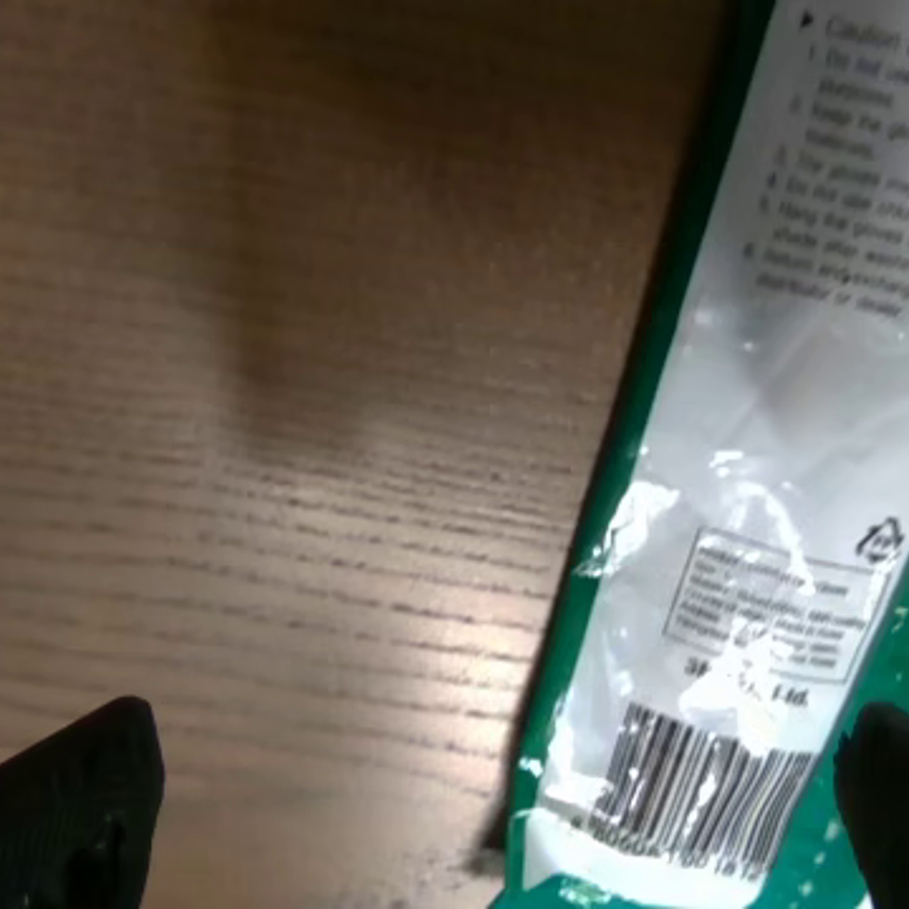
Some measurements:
Which one, up or down in the camera frame, makes the tool point straight at the barcode? Answer in JSON.
Answer:
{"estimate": "down"}
find the forward offset of the barcode from the fingertips along the tool axis
(in millimeters) No need to be exact. Answer in JSON.
Answer:
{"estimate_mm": 38}
Does the barcode lie on the left-hand or right-hand side of the gripper? Answer in JSON.
Answer:
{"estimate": "right"}
